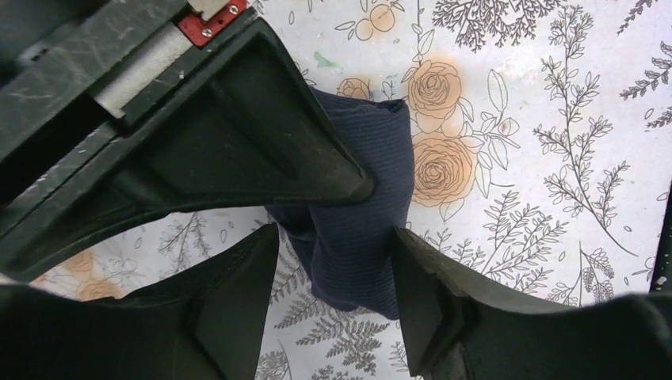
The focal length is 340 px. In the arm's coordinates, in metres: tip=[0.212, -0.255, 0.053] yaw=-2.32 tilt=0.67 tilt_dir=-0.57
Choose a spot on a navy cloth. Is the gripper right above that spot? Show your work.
Navy cloth: pixel (339, 235)
Going straight down, the gripper lands at: (333, 234)
Gap right in the picture ≈ 0.004 m
Gap up in the picture ≈ -0.001 m
Picture right, in the arm's axes = (cos(yaw), sin(yaw)) = (cos(-2.32), sin(-2.32)) = (-0.681, -0.732)
Picture up, in the arm's axes = (-sin(yaw), cos(yaw)) = (0.732, -0.681)
Move = gap right * picture right + gap up * picture up = 0.004 * (-0.681, -0.732) + (-0.001) * (0.732, -0.681) = (-0.003, -0.002) m
Goal = tip + move = (0.212, -0.255) + (-0.003, -0.002) = (0.209, -0.257) m
Length of the move = sqrt((-0.003)^2 + (-0.002)^2) = 0.004 m
Lined up (within 0.02 m)? 0.004 < 0.02, so yes
